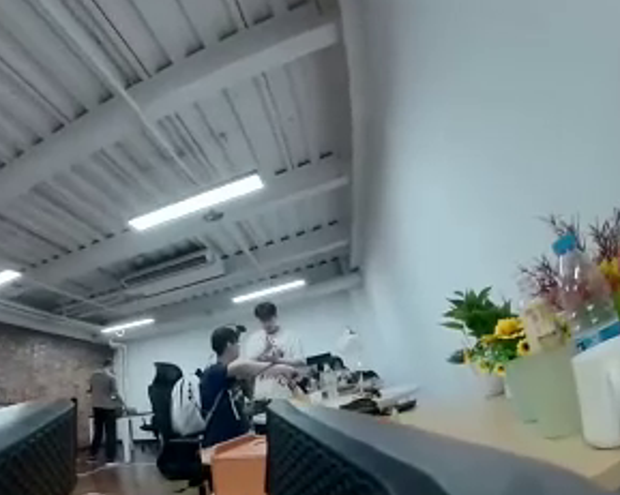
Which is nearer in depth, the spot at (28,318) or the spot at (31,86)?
the spot at (31,86)
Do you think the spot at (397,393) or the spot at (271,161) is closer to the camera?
the spot at (397,393)
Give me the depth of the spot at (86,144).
1.91m
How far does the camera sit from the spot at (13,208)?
2.43m
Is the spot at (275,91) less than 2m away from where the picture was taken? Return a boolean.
false
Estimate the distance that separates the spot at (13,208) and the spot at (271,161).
2.91m
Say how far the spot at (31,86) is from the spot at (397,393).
3.08m
